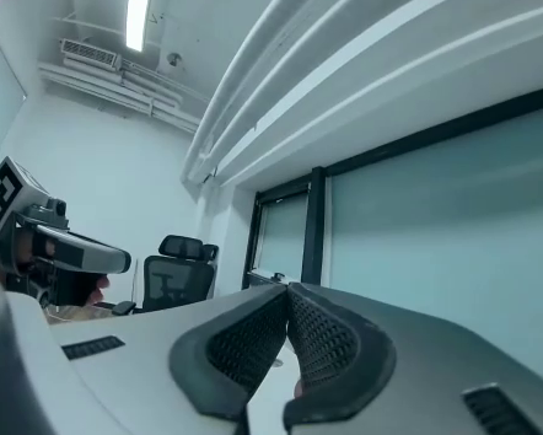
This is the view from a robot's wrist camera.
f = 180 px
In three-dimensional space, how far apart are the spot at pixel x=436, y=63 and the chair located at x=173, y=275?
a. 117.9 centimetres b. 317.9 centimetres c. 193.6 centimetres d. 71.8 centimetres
c.

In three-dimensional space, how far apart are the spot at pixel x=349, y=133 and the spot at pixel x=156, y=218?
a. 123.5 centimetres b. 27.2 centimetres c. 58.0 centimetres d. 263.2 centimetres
d.

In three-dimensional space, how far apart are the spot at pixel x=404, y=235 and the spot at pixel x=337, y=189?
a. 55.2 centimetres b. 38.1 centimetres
a.

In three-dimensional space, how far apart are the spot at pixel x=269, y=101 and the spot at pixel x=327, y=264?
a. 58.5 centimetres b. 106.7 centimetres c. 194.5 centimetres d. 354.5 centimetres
b.

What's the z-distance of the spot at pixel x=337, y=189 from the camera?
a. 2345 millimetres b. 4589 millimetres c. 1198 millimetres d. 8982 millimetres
c.

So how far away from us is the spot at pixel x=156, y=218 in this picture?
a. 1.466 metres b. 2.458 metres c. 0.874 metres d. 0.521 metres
b.

